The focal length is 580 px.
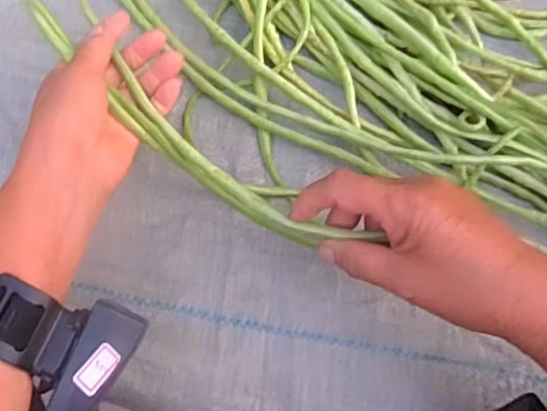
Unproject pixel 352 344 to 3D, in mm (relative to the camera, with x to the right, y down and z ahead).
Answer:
(50, 92, 442)

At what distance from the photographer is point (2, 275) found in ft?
0.934

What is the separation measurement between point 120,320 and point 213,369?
11.6cm

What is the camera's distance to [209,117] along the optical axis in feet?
1.510

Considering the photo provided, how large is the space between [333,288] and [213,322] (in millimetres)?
91

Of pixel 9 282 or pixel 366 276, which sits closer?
pixel 9 282

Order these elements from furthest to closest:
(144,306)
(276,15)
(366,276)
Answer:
1. (276,15)
2. (144,306)
3. (366,276)

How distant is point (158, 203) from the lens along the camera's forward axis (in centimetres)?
43.1

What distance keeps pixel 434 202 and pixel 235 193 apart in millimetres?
122

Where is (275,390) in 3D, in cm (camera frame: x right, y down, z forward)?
(-0.4, 11.9, 42.2)

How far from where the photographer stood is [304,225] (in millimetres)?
383

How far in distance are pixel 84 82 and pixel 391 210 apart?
19.0cm

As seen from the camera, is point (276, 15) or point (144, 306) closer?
point (144, 306)

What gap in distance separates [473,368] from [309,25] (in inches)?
10.79

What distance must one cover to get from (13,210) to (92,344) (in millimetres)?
82

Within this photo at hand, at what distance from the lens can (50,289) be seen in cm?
30.0

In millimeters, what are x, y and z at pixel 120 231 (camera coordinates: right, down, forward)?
(-114, 18, 420)

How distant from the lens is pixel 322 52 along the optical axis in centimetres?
47.7

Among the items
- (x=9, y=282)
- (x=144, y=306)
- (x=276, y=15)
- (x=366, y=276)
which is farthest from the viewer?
(x=276, y=15)

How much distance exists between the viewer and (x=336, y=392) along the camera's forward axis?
42.9cm

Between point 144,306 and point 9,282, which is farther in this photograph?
point 144,306

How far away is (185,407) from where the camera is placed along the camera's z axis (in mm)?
408

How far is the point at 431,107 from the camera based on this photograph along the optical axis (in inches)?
18.88
